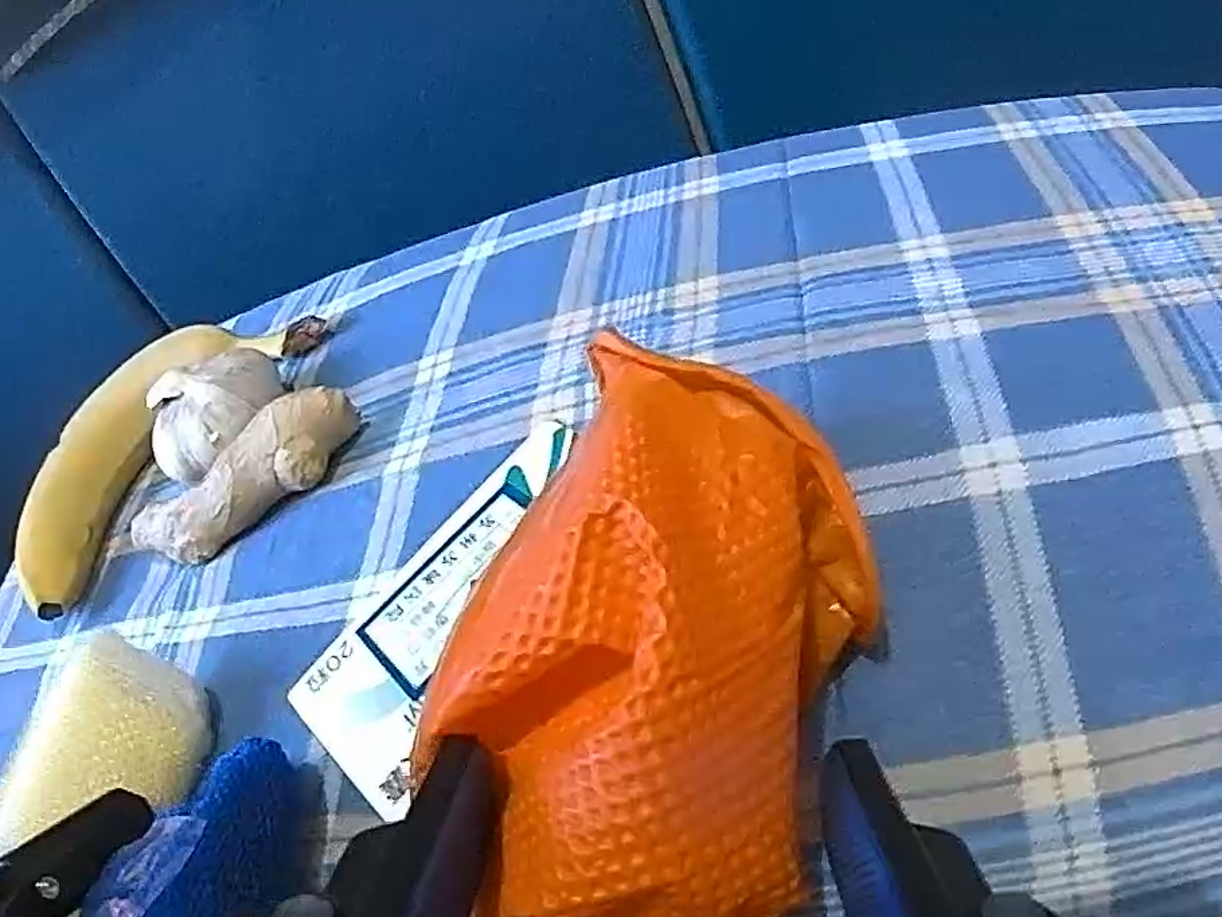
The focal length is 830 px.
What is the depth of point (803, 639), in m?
0.13
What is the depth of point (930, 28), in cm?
43.7
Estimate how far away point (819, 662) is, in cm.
13.9
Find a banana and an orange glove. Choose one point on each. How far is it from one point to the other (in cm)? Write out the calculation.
Banana: pixel (106, 440), depth ≈ 28.4 cm
Orange glove: pixel (636, 652), depth ≈ 10.3 cm
Difference in the image plane ≈ 23.1 cm
Depth difference = 28.4 − 10.3 = 18.1 cm
Distance = √(difference in the image plane² + depth difference²) = √(23.1² + 18.1²) = 29.3 cm
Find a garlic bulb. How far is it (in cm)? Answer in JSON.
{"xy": [203, 404], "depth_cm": 24.7}
